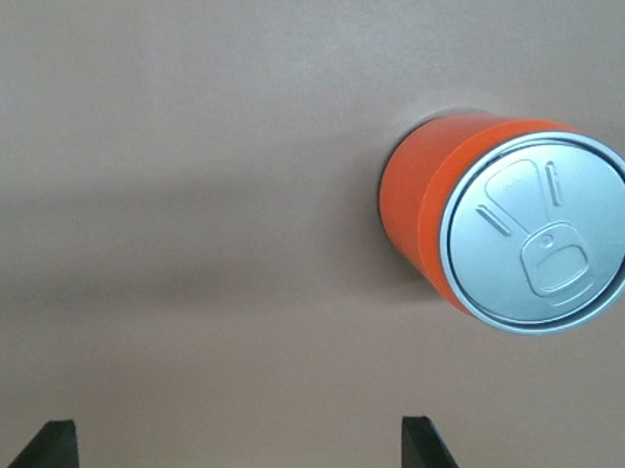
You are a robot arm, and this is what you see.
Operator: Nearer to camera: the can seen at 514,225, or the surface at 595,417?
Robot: The can seen at 514,225.
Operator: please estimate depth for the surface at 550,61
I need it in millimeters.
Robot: 609 mm.
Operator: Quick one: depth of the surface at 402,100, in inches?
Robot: 24.0 in.
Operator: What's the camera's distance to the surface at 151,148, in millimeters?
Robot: 602 mm.
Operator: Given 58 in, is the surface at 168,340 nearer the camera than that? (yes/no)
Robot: Yes.
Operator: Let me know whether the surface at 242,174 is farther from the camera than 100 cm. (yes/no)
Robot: No.
